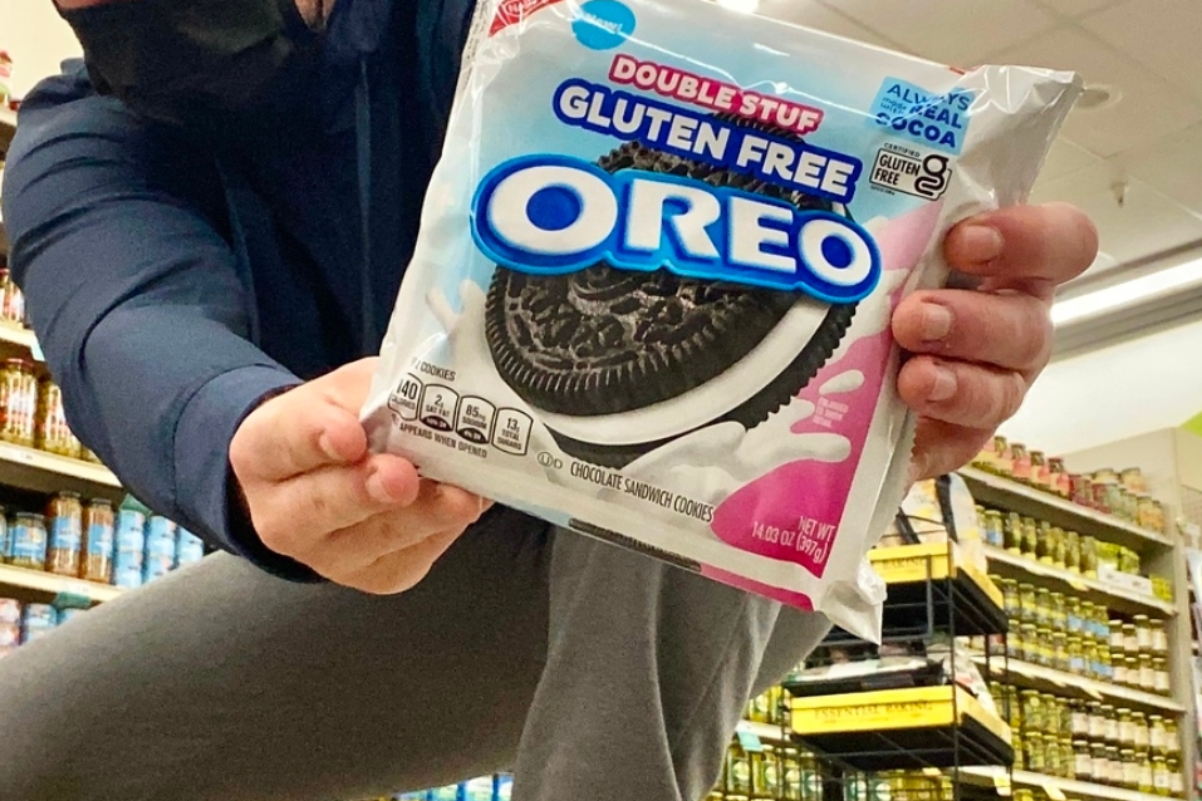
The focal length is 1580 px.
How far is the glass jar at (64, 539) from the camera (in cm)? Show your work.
Edges: (65, 492), (63, 575)
True size ≈ 18.9 cm
Apparent size = √((65 - 63)² + (575 - 492)²) = 83 px
Depth = focal length × true size / apparent size = 1580 × 18.9 / 83 = 359.8 cm
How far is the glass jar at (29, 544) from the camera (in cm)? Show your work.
Edges: (27, 512), (27, 567)
True size ≈ 12.4 cm
Apparent size = 567 - 512 = 55 px
Depth = focal length × true size / apparent size = 1580 × 12.4 / 55 = 356.2 cm
